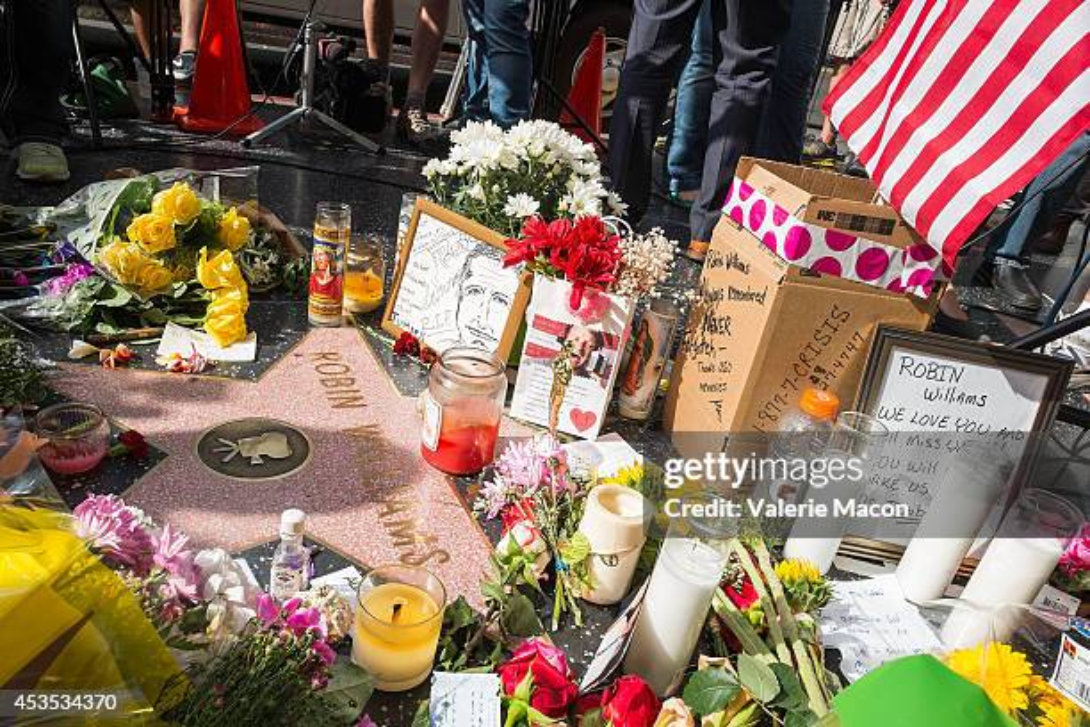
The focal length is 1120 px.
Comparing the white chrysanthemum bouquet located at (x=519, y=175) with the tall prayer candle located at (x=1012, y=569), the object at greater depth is the white chrysanthemum bouquet.
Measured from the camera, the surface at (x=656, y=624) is 3.9 ft away.
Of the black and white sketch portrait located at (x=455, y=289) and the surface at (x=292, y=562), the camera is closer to the surface at (x=292, y=562).
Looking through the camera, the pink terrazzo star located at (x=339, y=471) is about 4.8 ft away.
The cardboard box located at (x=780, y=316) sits 4.8 ft from the camera.
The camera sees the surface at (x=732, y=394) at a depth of 5.1 ft.
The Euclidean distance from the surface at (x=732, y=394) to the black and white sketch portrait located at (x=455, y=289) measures 1.5 ft.
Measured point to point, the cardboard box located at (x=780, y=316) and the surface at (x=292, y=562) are 2.3 ft apart.
